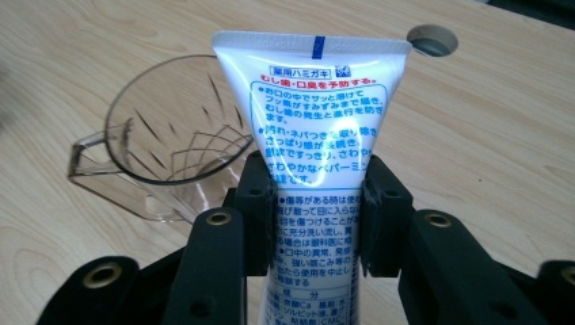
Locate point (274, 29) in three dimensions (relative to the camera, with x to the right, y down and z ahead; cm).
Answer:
(-1.3, -14.6, 32.1)

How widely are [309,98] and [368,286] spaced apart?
14.9 centimetres

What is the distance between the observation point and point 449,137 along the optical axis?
240 mm

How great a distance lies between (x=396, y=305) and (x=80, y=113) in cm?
31.4

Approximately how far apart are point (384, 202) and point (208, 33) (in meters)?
0.314

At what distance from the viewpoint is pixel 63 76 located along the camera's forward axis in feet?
1.004

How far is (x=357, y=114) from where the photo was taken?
0.088m

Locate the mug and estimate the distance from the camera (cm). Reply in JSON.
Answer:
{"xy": [170, 136], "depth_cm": 19.2}

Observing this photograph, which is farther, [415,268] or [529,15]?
[529,15]

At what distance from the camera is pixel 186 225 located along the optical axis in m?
0.217

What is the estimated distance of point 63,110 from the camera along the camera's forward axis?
0.283 m

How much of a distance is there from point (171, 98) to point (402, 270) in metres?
0.153

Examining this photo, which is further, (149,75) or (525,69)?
(525,69)

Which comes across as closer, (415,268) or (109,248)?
(415,268)

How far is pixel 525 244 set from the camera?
0.196 m

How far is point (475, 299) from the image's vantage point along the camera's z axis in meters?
0.049

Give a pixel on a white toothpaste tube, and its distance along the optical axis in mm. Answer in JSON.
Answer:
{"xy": [312, 136], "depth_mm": 87}

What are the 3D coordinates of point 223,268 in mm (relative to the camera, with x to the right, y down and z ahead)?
(-12, 20, 56)

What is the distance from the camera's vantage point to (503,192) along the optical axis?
21.4 cm
